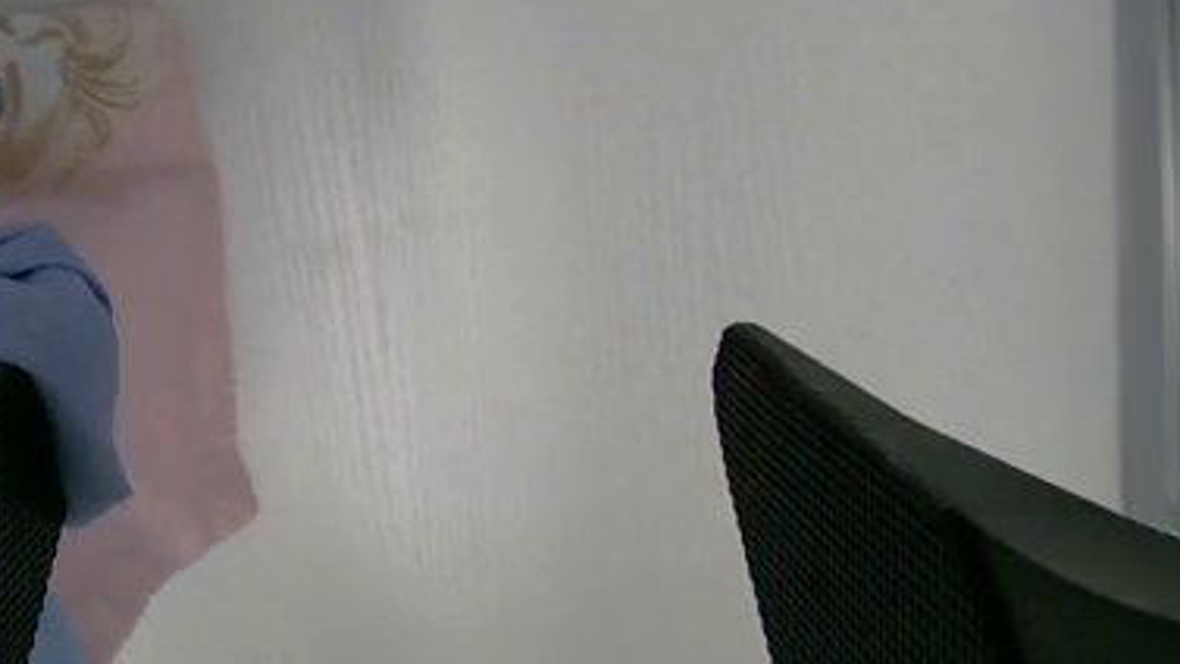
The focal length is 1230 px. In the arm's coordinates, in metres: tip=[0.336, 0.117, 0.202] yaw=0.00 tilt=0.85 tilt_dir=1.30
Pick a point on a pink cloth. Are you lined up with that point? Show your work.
Pink cloth: at (57, 117)
Where the gripper would land if it went straight down: (205, 214)
Offset right in the picture ≈ -0.037 m
Offset up in the picture ≈ 0.026 m
Picture right, in the arm's axes = (cos(yaw), sin(yaw)) = (cos(0.00), sin(0.00)) = (1.000, 0.000)
Picture up, in the arm's axes = (-sin(yaw), cos(yaw)) = (0.000, 1.000)
Move = offset right · picture right + offset up · picture up = -0.037 · (1.000, 0.000) + 0.026 · (0.000, 1.000) = (-0.037, 0.026) m
Target = tip + move = (0.336, 0.117) + (-0.037, 0.026) = (0.299, 0.143) m
Distance to move = √((-0.037)² + 0.026²) = 0.045 m
Lined up (within 0.02 m)? 0.045 ≥ 0.02, so no
